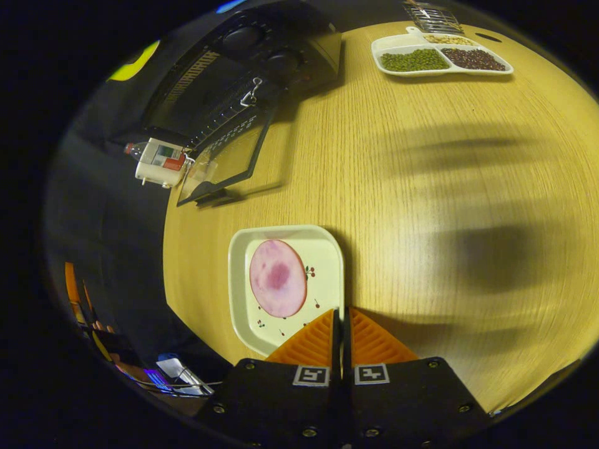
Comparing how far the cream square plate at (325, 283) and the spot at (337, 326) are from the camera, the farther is the cream square plate at (325, 283).
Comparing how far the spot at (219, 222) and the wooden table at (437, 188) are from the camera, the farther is the spot at (219, 222).
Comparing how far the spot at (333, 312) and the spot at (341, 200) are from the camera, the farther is the spot at (341, 200).
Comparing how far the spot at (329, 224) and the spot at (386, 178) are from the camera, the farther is the spot at (329, 224).
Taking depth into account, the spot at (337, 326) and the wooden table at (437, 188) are 120 millimeters apart.
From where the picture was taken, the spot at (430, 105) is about 106 millimeters away.
